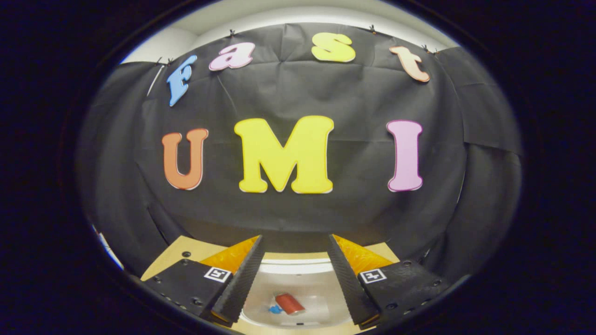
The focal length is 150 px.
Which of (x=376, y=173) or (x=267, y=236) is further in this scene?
(x=267, y=236)

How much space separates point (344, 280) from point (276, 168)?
474mm

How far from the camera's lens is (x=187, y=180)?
53.1 centimetres

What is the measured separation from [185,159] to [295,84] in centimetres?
58.9

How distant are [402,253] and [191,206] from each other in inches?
45.93

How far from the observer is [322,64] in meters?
0.438

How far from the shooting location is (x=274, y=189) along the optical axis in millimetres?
541

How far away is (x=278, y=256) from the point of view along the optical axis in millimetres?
565

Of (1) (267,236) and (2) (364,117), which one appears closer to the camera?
(2) (364,117)

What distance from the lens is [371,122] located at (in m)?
0.469

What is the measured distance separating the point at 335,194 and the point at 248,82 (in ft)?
1.989

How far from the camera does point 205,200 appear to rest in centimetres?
54.9

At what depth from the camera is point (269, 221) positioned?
1.835 feet

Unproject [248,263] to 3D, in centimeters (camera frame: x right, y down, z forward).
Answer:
(-3.9, 7.7, 8.6)

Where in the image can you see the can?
[289,303]

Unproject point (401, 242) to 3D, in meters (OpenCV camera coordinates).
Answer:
(0.537, 0.426, 0.562)

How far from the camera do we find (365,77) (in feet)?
1.433
